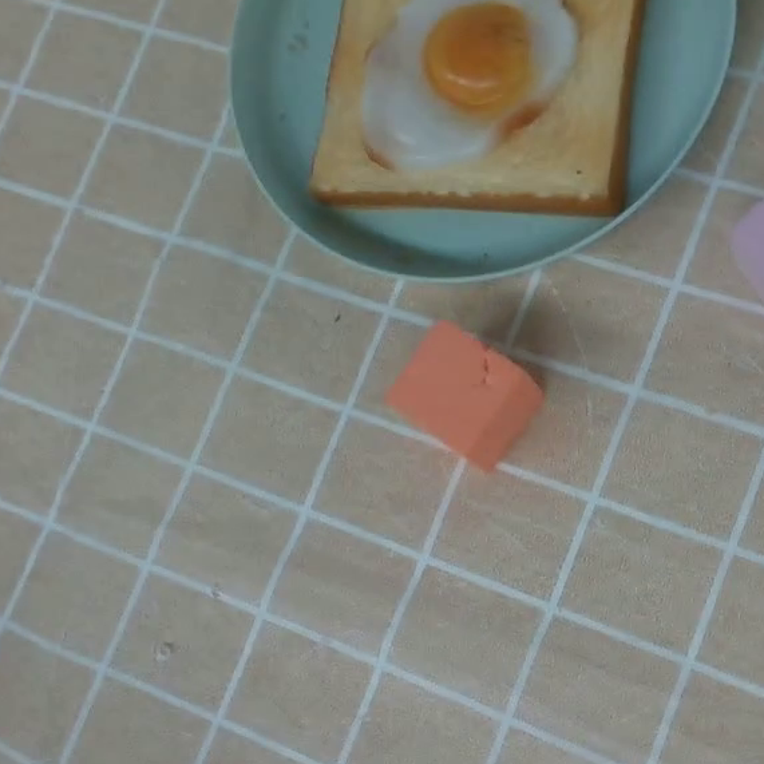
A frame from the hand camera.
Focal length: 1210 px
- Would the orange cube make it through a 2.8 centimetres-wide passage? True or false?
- False
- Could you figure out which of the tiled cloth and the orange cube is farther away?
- The tiled cloth
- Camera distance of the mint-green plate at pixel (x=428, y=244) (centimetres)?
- 44.2 centimetres
